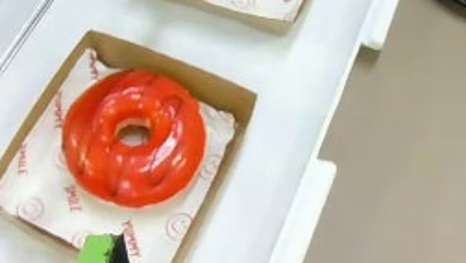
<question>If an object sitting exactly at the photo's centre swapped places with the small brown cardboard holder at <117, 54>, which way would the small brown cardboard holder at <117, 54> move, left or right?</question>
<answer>Right.</answer>
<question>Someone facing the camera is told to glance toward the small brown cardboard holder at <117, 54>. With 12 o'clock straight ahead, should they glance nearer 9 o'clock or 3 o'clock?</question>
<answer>3 o'clock.</answer>
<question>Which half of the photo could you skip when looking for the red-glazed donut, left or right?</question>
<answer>Right.</answer>
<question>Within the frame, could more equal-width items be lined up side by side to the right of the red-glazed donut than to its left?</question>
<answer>Yes.</answer>
